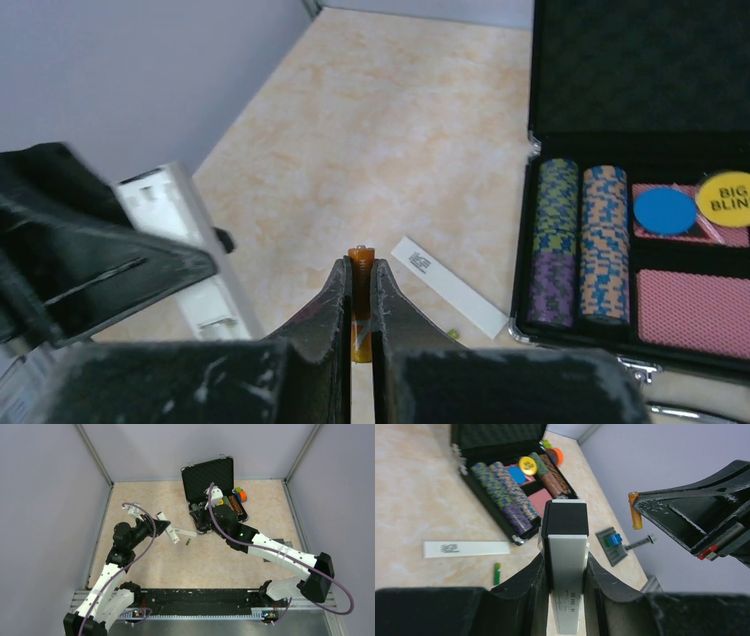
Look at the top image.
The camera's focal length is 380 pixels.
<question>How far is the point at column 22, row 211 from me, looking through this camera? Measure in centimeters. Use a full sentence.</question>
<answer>In camera coordinates, the point at column 22, row 211 has a depth of 17.2 cm.</answer>
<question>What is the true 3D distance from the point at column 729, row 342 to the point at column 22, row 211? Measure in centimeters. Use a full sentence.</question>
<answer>The vector from the point at column 729, row 342 to the point at column 22, row 211 has a length of 48.0 cm.</answer>
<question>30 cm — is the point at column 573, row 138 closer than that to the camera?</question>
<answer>No.</answer>
